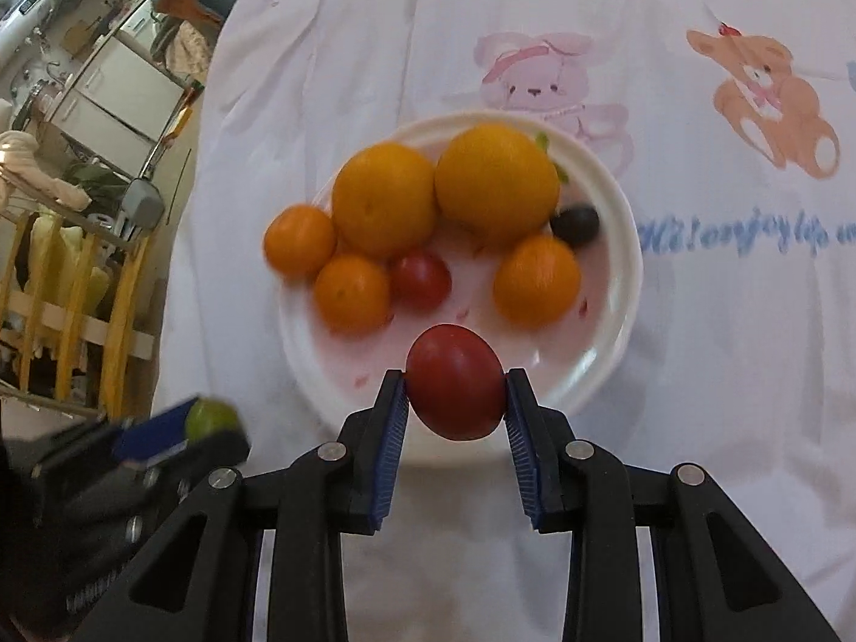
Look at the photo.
To wedge a folded napkin into the gap between the small red tomato at <421, 280> and the lime, which side of the small red tomato at <421, 280> should it go against, from the camera's view: left or right? left
Which side of the lime, right or left from the camera's view, can a gripper come in from sideways with no risk of bumping the dark grape at <576, 225>? left
